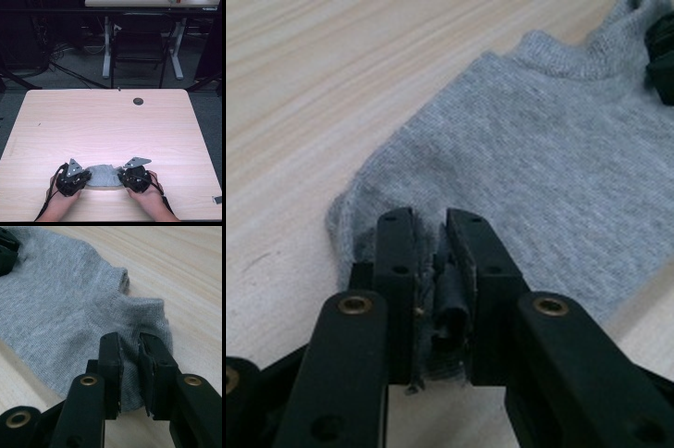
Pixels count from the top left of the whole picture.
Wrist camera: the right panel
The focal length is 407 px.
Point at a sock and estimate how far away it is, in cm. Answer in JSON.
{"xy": [579, 159], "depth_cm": 12.4}
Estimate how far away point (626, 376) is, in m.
0.054
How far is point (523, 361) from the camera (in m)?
0.069
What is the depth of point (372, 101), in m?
0.152
